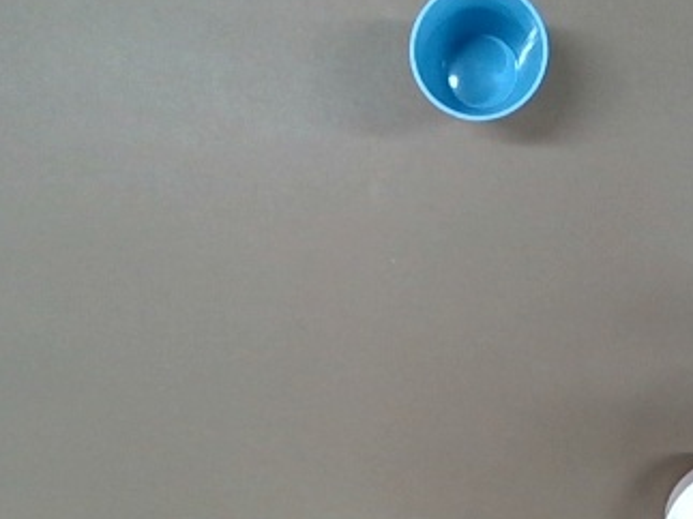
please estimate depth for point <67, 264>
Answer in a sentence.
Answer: The z-distance from the camera to point <67, 264> is 0.666 metres.
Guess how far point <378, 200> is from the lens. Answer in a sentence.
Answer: Looking through the camera, point <378, 200> is about 0.621 metres away.
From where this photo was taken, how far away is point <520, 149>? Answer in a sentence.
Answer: Point <520, 149> is at a depth of 0.600 metres.
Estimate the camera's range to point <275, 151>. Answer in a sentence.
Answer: In this image, the depth of point <275, 151> is roughly 0.630 metres.
